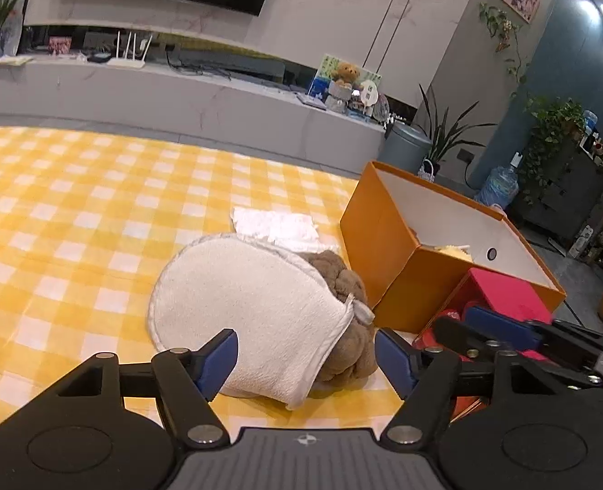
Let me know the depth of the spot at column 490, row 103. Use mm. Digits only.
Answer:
2081
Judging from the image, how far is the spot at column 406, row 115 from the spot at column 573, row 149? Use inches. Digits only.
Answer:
62.7
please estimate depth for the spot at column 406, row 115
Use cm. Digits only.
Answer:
205.9
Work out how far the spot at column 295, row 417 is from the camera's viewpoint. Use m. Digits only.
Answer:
0.245
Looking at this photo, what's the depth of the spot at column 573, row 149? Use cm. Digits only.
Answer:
208.8
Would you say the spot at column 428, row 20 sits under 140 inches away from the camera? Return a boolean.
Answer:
True
